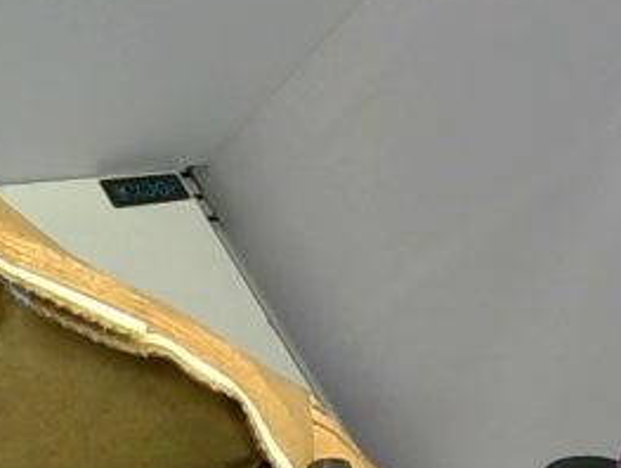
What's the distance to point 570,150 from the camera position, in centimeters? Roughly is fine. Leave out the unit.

83

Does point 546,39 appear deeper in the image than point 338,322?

no

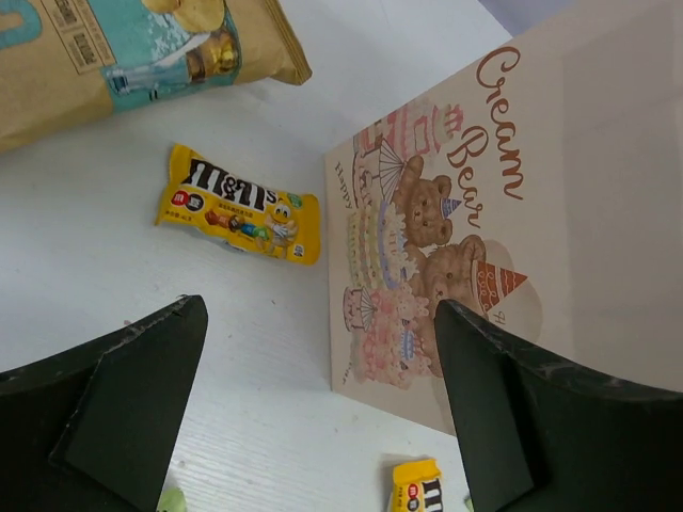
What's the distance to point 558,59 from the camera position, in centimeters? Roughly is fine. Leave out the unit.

20

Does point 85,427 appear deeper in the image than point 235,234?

no

